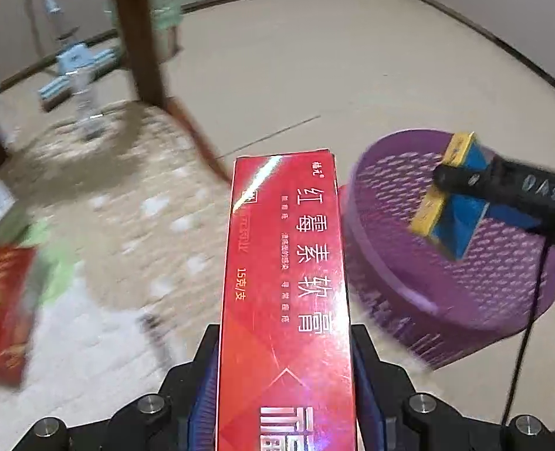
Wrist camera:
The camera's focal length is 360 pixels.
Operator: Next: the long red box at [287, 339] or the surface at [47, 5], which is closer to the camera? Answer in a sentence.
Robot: Of the surface at [47, 5] and the long red box at [287, 339], the one nearer the lens is the long red box at [287, 339].
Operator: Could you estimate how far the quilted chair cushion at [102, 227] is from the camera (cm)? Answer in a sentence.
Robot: The quilted chair cushion at [102, 227] has a depth from the camera of 25.0 cm.
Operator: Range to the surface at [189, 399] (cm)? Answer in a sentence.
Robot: The surface at [189, 399] lies at roughly 8.1 cm from the camera.
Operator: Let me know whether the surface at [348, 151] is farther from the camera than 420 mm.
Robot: yes
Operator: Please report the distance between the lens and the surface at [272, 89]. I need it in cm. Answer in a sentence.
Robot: The distance from the camera to the surface at [272, 89] is 106.6 cm.
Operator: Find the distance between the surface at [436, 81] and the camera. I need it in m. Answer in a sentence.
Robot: The surface at [436, 81] is at a depth of 1.172 m.
